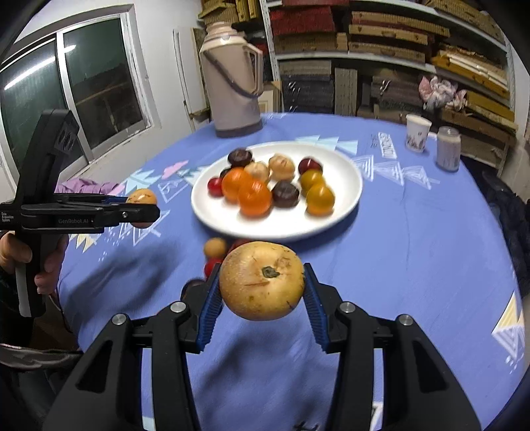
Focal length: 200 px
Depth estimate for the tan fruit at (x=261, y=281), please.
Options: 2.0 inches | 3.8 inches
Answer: 3.8 inches
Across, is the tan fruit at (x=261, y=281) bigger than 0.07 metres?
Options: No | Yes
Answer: No
